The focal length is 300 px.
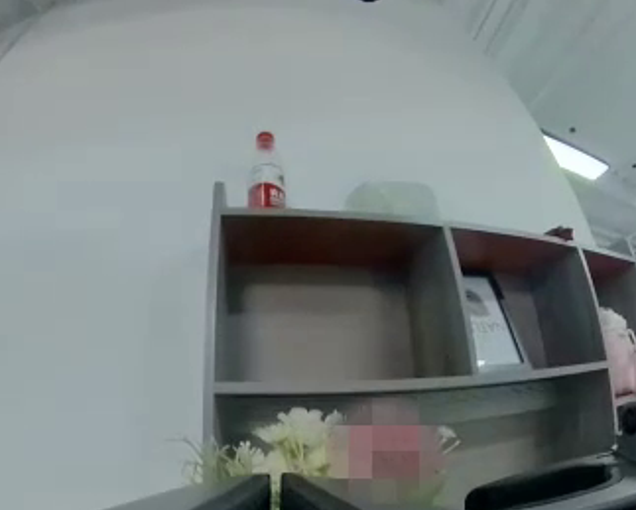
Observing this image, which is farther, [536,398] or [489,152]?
[489,152]

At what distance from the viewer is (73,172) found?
1.718 feet

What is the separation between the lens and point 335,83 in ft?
2.536

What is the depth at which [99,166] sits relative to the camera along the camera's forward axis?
53.8 cm

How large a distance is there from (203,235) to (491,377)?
1.584ft

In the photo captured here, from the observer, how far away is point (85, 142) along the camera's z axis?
0.566 metres

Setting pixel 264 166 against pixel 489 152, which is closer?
pixel 264 166

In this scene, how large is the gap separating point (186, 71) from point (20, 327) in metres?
0.730

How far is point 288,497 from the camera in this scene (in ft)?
0.258

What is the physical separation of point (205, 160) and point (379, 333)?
0.464m

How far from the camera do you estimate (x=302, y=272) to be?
1.635 ft

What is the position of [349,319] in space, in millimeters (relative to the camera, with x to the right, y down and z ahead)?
(52, 103, 475)

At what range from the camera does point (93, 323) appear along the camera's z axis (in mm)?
392

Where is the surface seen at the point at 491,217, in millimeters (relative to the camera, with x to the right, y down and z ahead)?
(385, -96, 647)

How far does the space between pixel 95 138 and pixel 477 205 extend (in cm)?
86.1

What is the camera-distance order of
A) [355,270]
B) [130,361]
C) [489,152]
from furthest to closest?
[489,152] > [355,270] > [130,361]

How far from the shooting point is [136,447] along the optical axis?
316mm

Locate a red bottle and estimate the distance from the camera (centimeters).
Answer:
[268, 176], 49.7 centimeters
